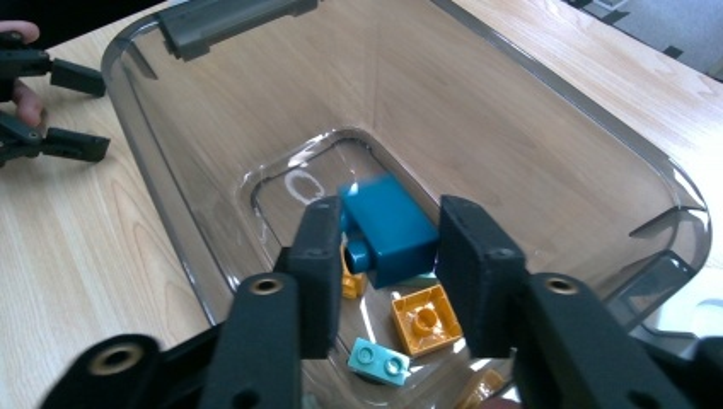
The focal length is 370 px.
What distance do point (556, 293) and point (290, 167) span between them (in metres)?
0.250

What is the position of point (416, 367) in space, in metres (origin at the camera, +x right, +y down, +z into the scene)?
(0.033, 0.096, 0.217)

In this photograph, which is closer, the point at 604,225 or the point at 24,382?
the point at 604,225

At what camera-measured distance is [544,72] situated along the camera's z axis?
0.533 feet

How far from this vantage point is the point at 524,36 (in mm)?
373

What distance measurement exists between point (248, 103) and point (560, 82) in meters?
0.194

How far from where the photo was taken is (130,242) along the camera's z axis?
0.268m

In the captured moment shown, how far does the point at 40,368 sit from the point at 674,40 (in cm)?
186.6

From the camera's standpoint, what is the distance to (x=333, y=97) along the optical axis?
30.2 centimetres

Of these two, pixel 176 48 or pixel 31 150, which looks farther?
pixel 31 150

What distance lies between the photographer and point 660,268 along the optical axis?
11.5 centimetres

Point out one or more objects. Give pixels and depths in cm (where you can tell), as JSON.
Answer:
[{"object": "orange brick", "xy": [423, 321], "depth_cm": 21.8}, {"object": "clear plastic bin", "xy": [214, 111]}, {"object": "light teal plate", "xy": [381, 360], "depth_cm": 20.4}]

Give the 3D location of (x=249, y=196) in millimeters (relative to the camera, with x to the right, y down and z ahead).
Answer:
(-85, -6, 284)

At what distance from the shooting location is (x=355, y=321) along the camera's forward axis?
9.16 inches

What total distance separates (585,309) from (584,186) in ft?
0.401

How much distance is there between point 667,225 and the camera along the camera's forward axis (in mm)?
125

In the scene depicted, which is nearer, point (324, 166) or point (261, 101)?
point (261, 101)

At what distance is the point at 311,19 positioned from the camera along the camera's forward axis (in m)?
0.240
